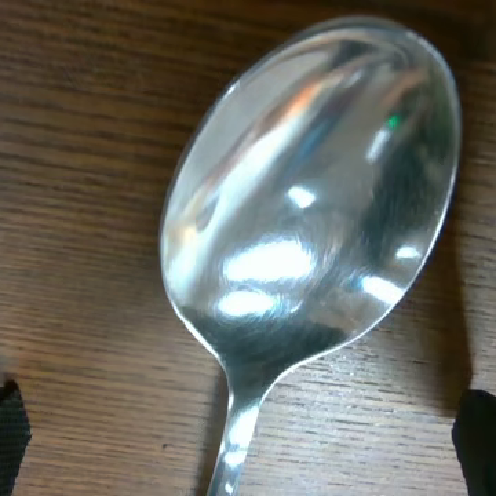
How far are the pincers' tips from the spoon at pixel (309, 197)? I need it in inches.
2.0 inches, roughly.
